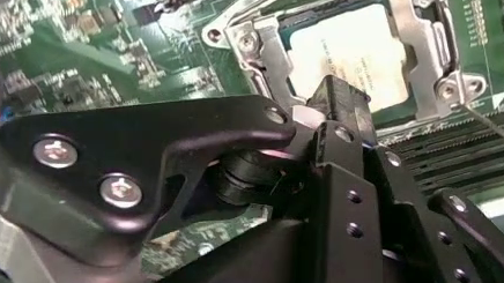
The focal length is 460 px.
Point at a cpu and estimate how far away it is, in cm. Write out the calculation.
Position in the image: (346, 53)
Edge pixels: (293, 84), (404, 47)
Size in pixels = sqrt((404 - 293)^2 + (84 - 47)^2) = 117 px
True size ≈ 4.7 cm
Depth = focal length * true size / size in pixels = 460 * 4.7 / 117 = 18.5 cm
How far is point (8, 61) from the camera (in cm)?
18.9
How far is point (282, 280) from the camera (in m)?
0.074
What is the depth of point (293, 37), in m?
0.176
